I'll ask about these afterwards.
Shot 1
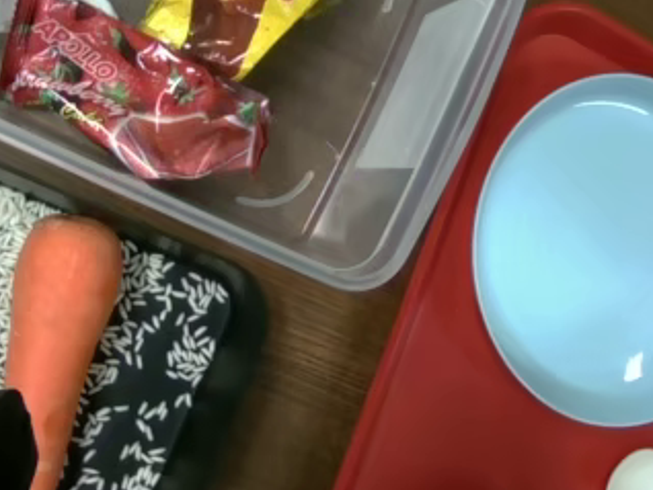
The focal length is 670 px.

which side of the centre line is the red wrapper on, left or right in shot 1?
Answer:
Left
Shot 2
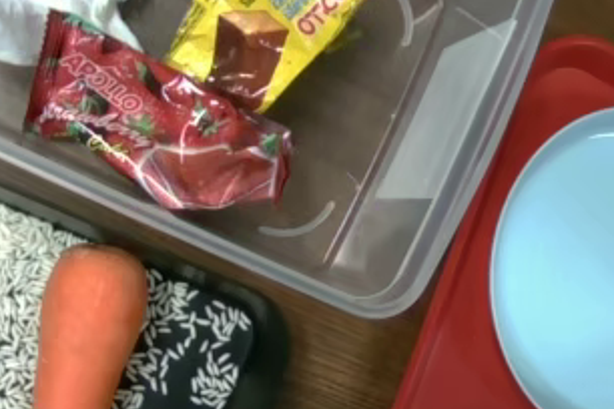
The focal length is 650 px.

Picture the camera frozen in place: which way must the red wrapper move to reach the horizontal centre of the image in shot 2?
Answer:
Right
